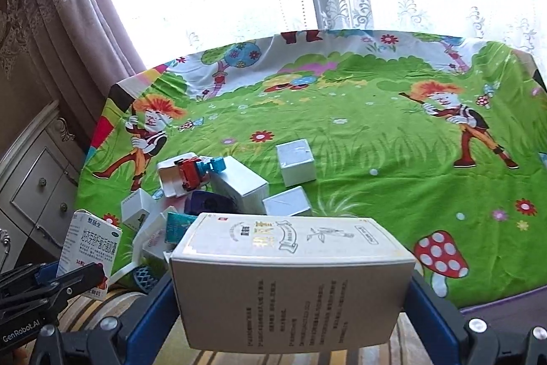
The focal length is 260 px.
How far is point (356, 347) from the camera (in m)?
0.10
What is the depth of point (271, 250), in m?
0.09
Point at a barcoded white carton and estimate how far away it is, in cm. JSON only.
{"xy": [263, 285], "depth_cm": 8.7}
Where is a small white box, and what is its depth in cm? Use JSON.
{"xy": [295, 158], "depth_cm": 30.3}
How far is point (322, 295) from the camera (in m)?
0.09
